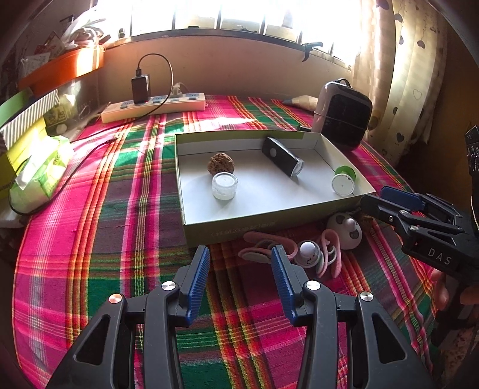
### Because of the white panda toy, which side of the frame is the safe lane, left or right? Return JSON.
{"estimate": "left"}

### If a grasp were aimed at the exact centre of this view, on which side of the gripper would the green-and-white spool be, left or right? Return JSON.
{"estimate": "right"}

### If the photo were rotated a quarter turn clockwise, would the green-and-white spool end up nearer the top or bottom? Return JSON.
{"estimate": "bottom"}

### Suppose a robot must pull the white panda toy, not push it, so it lines up with the image centre. Which side of the white panda toy should the gripper hold, left or right? Return JSON.
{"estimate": "left"}

